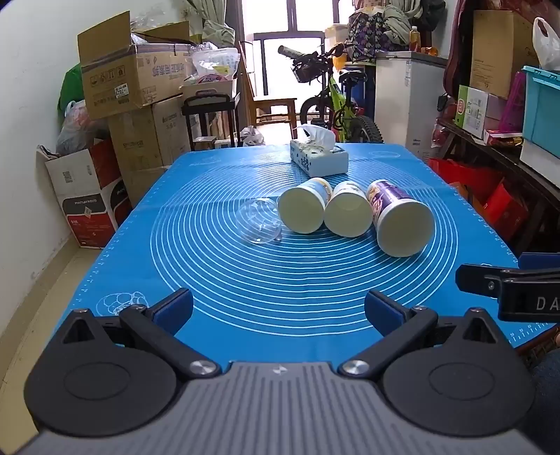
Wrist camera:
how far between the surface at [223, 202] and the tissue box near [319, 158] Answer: 0.206 m
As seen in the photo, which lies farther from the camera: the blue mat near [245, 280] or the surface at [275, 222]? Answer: The surface at [275, 222]
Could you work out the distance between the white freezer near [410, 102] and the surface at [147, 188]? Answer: 1.426 m
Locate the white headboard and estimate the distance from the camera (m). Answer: White headboard not visible
